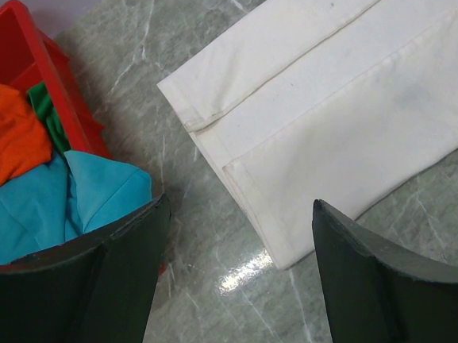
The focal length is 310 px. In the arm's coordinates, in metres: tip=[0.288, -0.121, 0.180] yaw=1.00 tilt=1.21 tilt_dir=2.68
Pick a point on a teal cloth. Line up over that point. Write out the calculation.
Teal cloth: pixel (55, 202)
Spot straight below the gripper: (295, 238)
Gap right in the image ≈ -0.266 m
Gap up in the image ≈ 0.040 m
Image right, in the arm's axes = (cos(yaw), sin(yaw)) = (cos(1.00), sin(1.00)) = (0.540, 0.841)
Image up, in the arm's axes = (-sin(yaw), cos(yaw)) = (-0.841, 0.540)
Move = gap right × image right + gap up × image up = -0.266 × (0.540, 0.841) + 0.040 × (-0.841, 0.540) = (-0.177, -0.202) m
Goal = tip + move = (0.288, -0.121) + (-0.177, -0.202) = (0.111, -0.323) m
Length of the move = √((-0.177)² + (-0.202)²) = 0.269 m
Already lined up (within 0.02 m)? 0.269 ≥ 0.02, so no
